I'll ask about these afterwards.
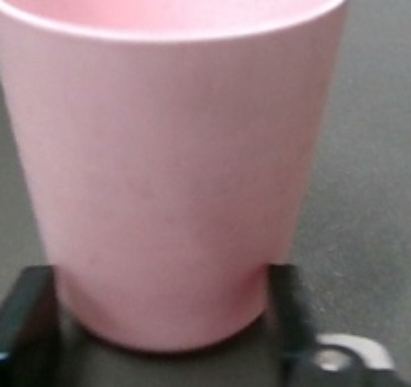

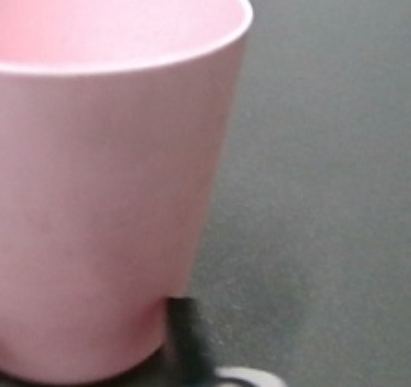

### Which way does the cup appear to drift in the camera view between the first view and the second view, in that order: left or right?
Left

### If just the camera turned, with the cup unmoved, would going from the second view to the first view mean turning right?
No

